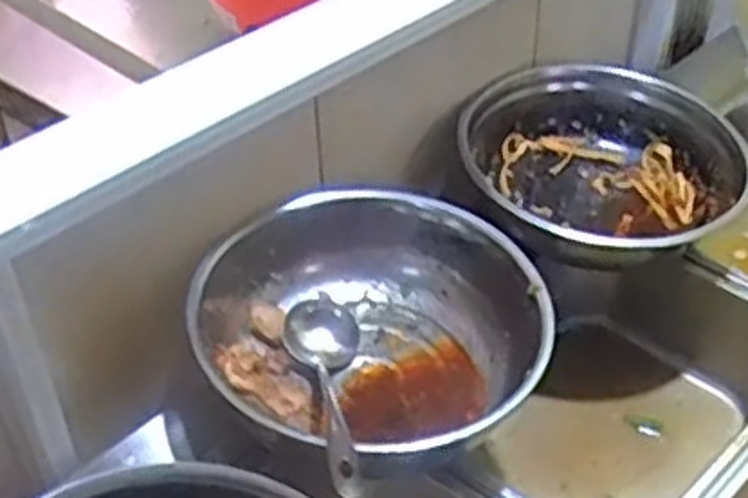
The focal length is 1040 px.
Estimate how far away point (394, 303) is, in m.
0.709
